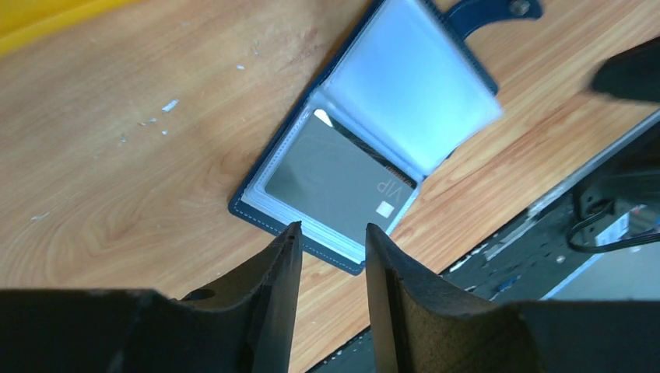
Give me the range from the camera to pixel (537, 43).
9.1 inches
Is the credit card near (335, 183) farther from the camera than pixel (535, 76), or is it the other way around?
Pixel (535, 76)
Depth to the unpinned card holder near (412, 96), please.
7.4 inches
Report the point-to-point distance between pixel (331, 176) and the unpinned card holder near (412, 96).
2.5 inches
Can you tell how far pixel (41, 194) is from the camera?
6.0 inches
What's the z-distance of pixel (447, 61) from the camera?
7.0 inches
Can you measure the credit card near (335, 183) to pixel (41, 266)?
6.0 inches
